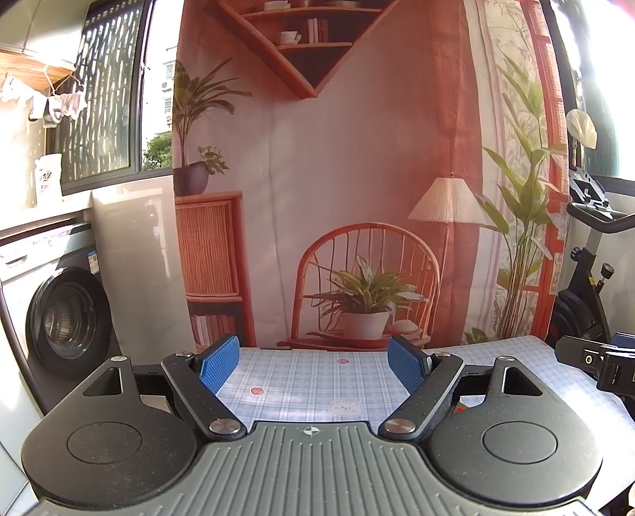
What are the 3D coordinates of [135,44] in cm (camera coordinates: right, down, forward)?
(-99.5, -126.8, 108.8)

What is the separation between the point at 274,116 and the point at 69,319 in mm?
1225

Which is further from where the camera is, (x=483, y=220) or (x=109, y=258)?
(x=109, y=258)

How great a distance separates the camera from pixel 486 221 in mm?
740

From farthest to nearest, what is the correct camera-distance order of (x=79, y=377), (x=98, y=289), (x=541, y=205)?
1. (x=98, y=289)
2. (x=79, y=377)
3. (x=541, y=205)

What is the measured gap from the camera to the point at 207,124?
0.693 meters

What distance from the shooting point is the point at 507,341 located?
0.712 metres

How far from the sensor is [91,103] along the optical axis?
1209 millimetres

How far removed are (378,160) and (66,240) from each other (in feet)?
4.138

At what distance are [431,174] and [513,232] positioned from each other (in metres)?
0.329

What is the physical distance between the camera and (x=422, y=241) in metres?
0.765

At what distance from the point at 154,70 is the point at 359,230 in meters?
1.332

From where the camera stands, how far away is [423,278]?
0.799 m

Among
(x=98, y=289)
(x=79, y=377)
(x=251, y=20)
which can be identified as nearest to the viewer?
(x=251, y=20)

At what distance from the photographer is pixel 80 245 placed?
1044mm

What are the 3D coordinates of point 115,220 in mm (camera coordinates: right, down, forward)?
(-909, -224, 1155)

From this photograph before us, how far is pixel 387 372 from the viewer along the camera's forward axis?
0.656 metres

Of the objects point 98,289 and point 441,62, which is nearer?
point 441,62

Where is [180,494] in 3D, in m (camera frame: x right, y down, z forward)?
(-0.023, 0.040, 0.037)

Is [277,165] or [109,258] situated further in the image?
[109,258]

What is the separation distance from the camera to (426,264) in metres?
0.786

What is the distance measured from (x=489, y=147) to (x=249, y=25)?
2.489ft

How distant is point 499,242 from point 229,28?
1.007 m
